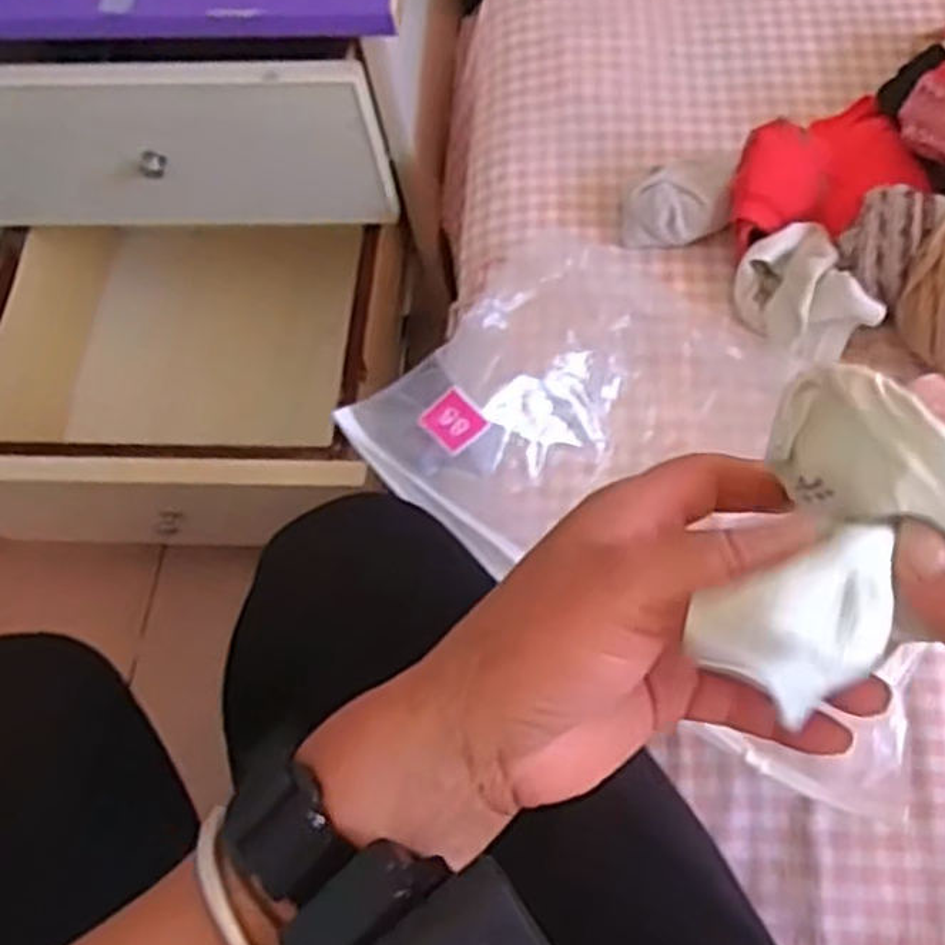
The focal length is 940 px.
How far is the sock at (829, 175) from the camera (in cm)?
64.5
